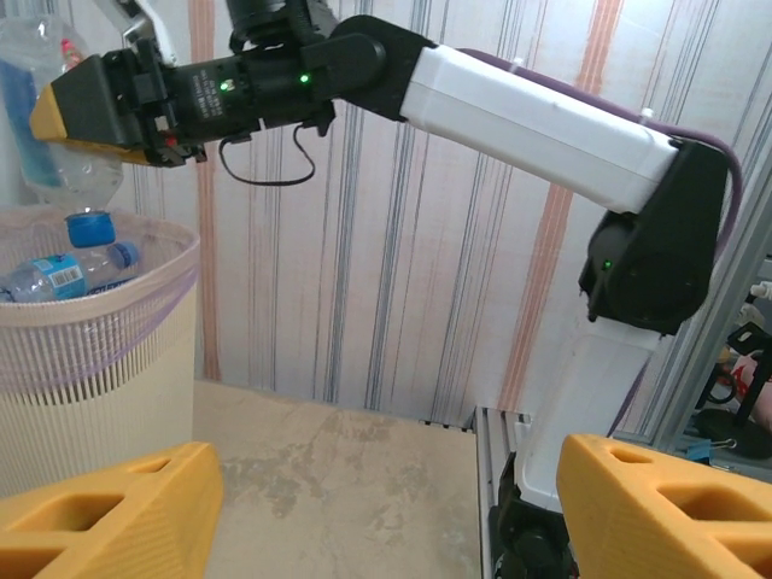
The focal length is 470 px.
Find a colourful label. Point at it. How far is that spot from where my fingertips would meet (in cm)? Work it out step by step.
Where the fingertips would meet: at (385, 458), depth ≈ 9.4 cm
Colourful label: at (63, 270), depth ≈ 46.7 cm
Ahead = object depth − fingertip depth = 46.7 − 9.4 = 37.3 cm
Right of the fingertips ≈ -32.0 cm
Down from the fingertips ≈ -5.0 cm
Total distance = √(ahead² + right² + down²) = √(37.3² + (-32.0)² + (-5.0)²) = 49.4 cm
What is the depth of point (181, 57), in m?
0.65
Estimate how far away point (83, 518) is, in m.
0.07
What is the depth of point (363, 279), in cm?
74.4
